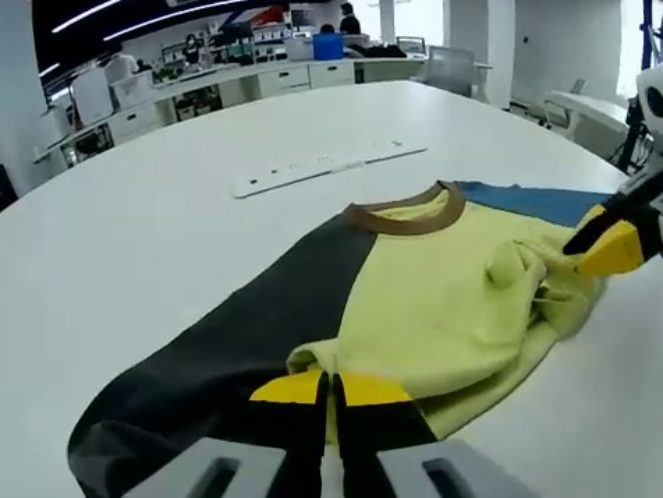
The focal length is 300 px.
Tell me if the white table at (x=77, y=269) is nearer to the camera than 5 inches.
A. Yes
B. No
B. No

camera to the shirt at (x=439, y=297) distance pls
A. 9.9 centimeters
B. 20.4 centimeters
B. 20.4 centimeters

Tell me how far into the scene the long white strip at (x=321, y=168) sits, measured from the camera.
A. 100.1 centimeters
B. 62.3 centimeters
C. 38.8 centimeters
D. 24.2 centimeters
C. 38.8 centimeters

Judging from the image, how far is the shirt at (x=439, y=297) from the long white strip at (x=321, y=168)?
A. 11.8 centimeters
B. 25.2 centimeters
B. 25.2 centimeters

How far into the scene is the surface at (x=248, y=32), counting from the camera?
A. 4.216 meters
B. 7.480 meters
A. 4.216 meters

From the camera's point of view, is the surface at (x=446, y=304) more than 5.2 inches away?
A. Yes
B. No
A. Yes

